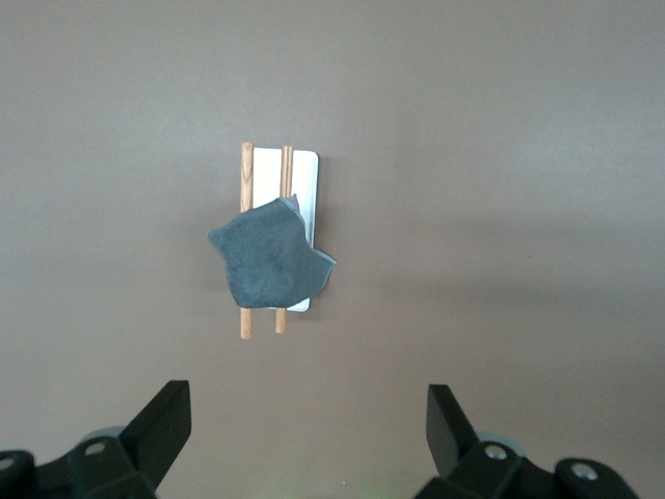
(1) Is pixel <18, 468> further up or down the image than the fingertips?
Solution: down
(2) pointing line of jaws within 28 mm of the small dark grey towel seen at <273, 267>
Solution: nope
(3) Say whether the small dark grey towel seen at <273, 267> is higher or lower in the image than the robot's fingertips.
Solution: higher
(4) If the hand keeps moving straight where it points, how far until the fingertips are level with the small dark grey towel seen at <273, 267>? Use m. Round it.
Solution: 0.33
